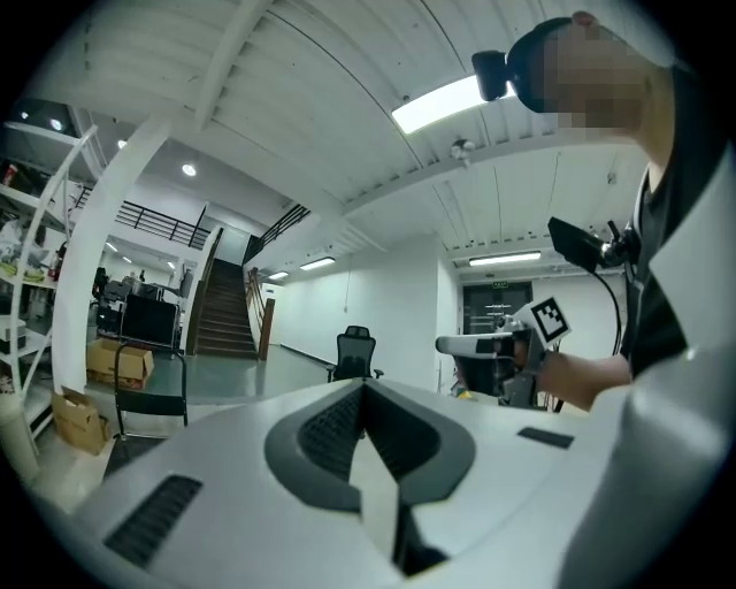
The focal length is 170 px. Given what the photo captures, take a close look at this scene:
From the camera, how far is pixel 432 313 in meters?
2.502

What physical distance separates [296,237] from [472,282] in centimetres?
440.6

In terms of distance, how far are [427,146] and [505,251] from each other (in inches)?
94.62

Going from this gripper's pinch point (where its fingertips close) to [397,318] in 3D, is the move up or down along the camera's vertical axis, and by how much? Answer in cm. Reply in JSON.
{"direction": "down", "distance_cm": 33.8}

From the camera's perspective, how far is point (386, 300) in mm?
3078

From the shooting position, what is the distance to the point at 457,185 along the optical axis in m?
1.732

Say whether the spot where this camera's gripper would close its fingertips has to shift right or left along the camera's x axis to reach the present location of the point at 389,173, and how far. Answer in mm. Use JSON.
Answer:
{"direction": "right", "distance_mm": 267}

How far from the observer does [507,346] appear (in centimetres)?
19.1

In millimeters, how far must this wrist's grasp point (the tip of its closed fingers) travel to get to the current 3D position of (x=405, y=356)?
2747

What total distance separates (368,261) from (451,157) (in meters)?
2.441

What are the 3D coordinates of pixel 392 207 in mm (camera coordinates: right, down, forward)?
(395, -1248, 2323)

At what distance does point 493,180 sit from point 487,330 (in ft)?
12.601

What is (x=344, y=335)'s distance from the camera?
7.467 ft

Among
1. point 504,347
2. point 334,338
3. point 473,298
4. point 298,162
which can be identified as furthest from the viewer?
point 473,298

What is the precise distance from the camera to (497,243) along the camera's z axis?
2.699 meters

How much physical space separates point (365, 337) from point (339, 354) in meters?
0.403

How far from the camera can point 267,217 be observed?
21.307 ft

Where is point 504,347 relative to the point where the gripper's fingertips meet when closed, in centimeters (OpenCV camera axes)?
(17.8, 1.8, 8.2)

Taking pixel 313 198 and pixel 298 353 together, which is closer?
pixel 313 198

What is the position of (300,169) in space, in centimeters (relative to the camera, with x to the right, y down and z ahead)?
(-77.2, -150.6, 176.1)

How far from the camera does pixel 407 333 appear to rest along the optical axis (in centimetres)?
268.5

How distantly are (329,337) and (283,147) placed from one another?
3.509m

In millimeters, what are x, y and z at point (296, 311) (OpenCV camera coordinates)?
(-2052, 491, 4976)

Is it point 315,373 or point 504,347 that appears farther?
point 315,373

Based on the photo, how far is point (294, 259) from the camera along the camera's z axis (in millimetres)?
4635

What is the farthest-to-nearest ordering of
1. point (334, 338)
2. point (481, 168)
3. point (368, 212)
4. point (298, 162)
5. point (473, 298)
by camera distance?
point (473, 298) → point (334, 338) → point (368, 212) → point (298, 162) → point (481, 168)

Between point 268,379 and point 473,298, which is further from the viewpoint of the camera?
point 473,298
